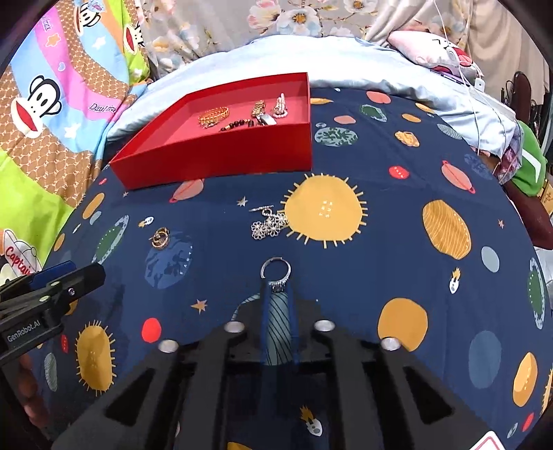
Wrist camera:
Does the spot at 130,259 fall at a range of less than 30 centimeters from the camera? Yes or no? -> yes
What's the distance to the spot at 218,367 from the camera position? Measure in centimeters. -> 6.0 centimeters
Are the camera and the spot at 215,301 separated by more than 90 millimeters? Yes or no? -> yes
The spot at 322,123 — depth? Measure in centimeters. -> 25.2 centimeters
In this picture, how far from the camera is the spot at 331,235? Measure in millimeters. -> 150 millimeters
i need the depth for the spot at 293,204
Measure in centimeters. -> 17.3 centimeters
